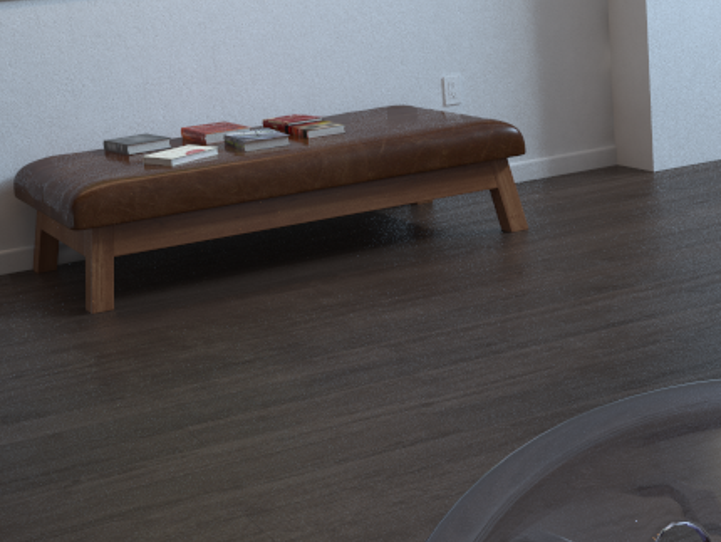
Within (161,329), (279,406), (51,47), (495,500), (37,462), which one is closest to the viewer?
(495,500)

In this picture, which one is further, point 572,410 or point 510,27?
point 510,27

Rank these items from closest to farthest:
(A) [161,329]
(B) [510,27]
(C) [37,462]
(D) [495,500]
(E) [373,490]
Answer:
(D) [495,500] < (E) [373,490] < (C) [37,462] < (A) [161,329] < (B) [510,27]

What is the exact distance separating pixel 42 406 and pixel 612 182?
3292 mm

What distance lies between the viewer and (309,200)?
547cm

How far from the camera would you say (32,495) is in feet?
11.5

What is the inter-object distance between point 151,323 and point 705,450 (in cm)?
431

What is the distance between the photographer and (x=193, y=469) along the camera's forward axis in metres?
3.59

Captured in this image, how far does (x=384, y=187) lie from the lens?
18.4 ft

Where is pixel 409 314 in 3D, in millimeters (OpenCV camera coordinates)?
(159, 140, 4776)

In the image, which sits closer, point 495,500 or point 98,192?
point 495,500

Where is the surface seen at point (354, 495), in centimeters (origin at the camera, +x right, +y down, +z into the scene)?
(-1, 50, 334)

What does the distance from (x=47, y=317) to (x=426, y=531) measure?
2.40 metres

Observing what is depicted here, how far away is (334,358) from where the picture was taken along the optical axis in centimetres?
438

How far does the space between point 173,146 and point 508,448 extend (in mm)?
2610

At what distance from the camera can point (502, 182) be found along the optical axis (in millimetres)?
5803

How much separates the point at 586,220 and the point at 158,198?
1.77 meters

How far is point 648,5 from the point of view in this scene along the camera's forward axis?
6636 mm

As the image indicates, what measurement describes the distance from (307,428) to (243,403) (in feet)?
1.01

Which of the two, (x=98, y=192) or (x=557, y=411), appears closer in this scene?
(x=557, y=411)

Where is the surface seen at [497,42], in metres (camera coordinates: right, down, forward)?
(0.62, -1.03, 6.68)

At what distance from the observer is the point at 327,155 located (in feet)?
17.8

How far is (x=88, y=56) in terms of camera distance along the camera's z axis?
5897 millimetres
